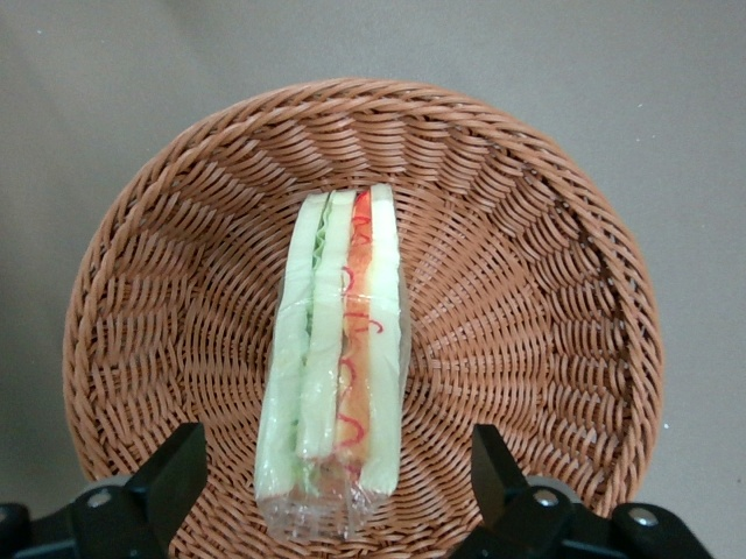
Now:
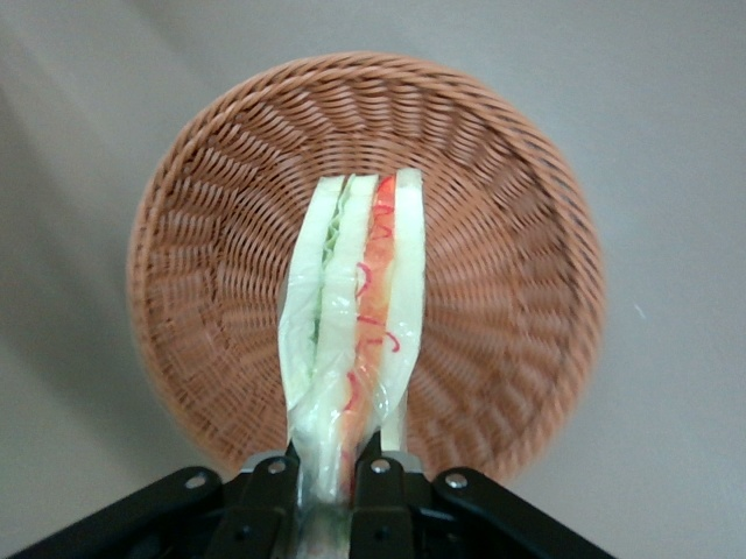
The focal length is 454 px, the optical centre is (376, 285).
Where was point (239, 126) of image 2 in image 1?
[256, 142]
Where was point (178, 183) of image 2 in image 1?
[163, 198]
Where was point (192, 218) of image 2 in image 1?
[170, 243]
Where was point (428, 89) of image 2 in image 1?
[501, 146]
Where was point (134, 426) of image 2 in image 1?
[34, 486]
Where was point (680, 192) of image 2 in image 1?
[726, 305]
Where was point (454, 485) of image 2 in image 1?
on the gripper
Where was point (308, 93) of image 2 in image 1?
[352, 121]
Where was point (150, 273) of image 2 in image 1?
[102, 304]
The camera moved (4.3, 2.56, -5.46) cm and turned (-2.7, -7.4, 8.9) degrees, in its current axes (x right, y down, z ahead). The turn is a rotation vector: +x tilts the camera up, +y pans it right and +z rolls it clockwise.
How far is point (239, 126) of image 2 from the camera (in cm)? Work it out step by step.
Match in image 1: (256, 142)
Lens distortion: small
With the camera's turn undone = (256, 142) rotated by (2.7, 7.4, -8.9) degrees = (294, 138)
Disparity in x = 294 − 239 = 55 px
Pixels from centre = 294 − 376 = -82 px
Depth = (focal length × move right − pixels from centre × move ahead) ÷ disparity = (454 × 4.3 − (-82) × (-5.46)) ÷ 55 = (1952.2 − 447.72) ÷ 55 = 1504.48 ÷ 55 = 27.4 cm
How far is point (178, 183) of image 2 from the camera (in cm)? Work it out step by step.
Match in image 1: (163, 198)
Lens distortion: small
With the camera's turn undone = (163, 198) rotated by (2.7, 7.4, -8.9) degrees = (217, 209)
Disparity in x = 217 − 178 = 39 px
Pixels from centre = 217 − 376 = -159 px
Depth = (focal length × move right − pixels from centre × move ahead) ÷ disparity = (454 × 4.3 − (-159) × (-5.46)) ÷ 39 = (1952.2 − 868.14) ÷ 39 = 1084.06 ÷ 39 = 27.8 cm
